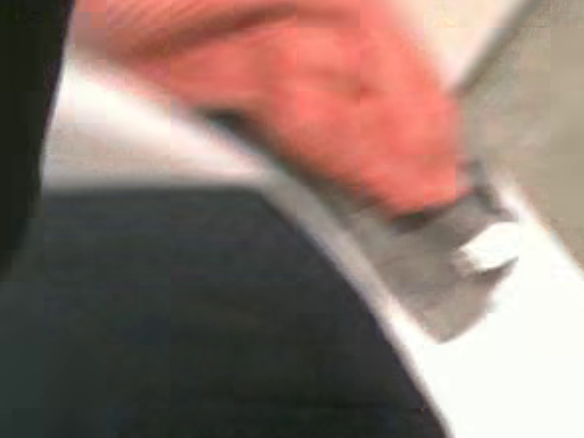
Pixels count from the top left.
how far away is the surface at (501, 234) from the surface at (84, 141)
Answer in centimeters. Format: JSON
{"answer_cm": 25.9}
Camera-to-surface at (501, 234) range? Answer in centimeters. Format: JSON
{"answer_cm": 49.9}
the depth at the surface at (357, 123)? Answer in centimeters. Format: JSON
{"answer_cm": 52.6}
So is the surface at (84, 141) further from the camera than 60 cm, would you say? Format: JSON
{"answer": false}
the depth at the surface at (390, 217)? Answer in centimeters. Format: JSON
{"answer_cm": 50.4}
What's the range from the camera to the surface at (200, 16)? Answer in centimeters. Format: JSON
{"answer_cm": 52.9}
